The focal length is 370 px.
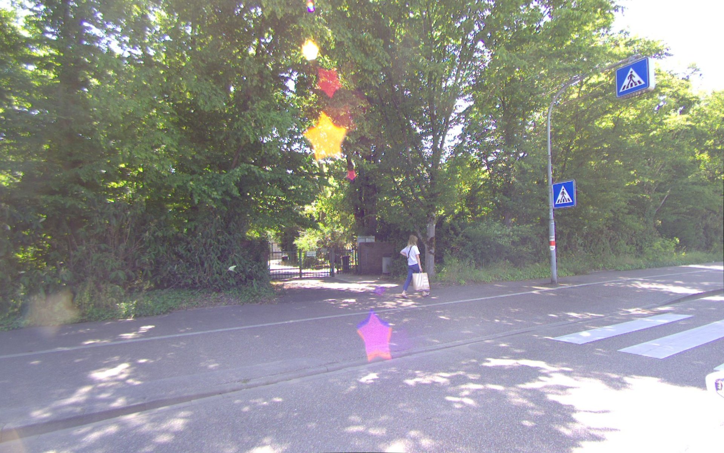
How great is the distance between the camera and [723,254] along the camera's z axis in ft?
73.6

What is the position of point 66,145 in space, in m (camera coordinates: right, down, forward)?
(-7.21, -1.95, 8.99)

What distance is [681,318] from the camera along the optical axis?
23.7 ft

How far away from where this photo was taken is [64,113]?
871 cm

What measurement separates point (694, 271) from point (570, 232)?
4656mm

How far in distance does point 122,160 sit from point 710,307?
13411 mm

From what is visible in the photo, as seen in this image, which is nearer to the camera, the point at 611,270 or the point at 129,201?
the point at 129,201

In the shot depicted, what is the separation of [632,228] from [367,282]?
1507cm

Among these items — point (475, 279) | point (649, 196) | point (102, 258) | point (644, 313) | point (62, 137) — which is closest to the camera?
point (644, 313)

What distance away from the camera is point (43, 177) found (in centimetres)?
853

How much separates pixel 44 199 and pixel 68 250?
1.90m

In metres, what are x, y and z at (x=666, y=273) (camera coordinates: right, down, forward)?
(11.39, 1.60, 14.01)

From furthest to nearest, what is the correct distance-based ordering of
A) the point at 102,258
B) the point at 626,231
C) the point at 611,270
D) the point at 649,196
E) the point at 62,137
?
the point at 649,196 → the point at 626,231 → the point at 611,270 → the point at 62,137 → the point at 102,258

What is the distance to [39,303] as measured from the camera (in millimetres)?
6832

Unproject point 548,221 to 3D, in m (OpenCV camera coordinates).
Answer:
(8.74, -0.37, 17.71)

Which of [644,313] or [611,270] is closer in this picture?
[644,313]

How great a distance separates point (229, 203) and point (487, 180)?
1024 cm

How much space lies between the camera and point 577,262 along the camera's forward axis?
15276 mm

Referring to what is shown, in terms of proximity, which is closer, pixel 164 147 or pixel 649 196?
pixel 164 147

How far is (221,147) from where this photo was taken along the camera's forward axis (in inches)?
410

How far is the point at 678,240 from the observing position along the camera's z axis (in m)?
22.0

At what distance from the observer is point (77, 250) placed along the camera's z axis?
824 cm

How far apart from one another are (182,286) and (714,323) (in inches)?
452
